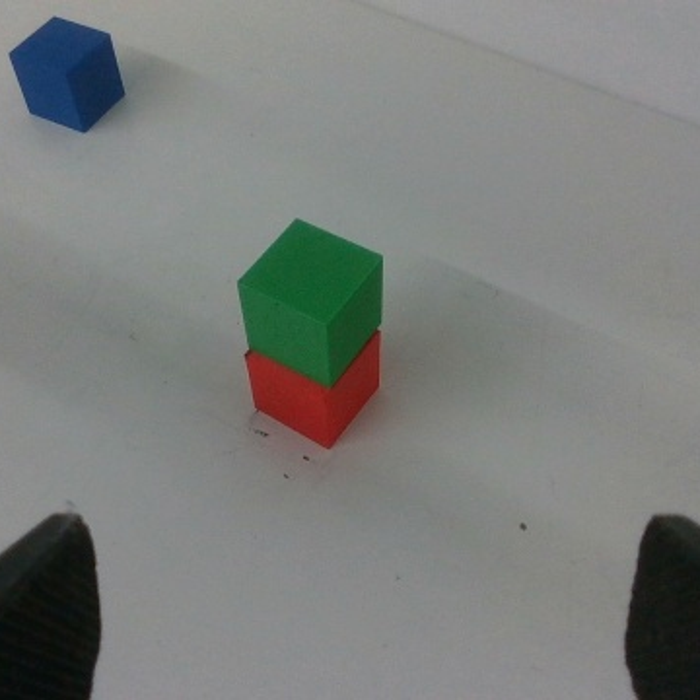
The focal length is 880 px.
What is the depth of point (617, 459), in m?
0.465
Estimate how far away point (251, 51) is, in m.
0.679
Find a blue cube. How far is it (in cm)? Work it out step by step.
Pixel: (63, 59)
Endpoints: (21, 91), (115, 58)
Span in the image = sqrt((115 - 21)^2 + (91 - 58)^2) = 100 px
Real span: about 7.1 cm
Depth = focal length * real span / span in the image = 880 * 7.1 / 100 = 62.5 cm
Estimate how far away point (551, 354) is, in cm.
50.6
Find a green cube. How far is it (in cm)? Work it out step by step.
Pixel: (312, 282)
Endpoints: (250, 270), (372, 330)
Span in the image = sqrt((372 - 250)^2 + (330 - 270)^2) = 136 px
Real span: about 6.8 cm
Depth = focal length * real span / span in the image = 880 * 6.8 / 136 = 44.0 cm
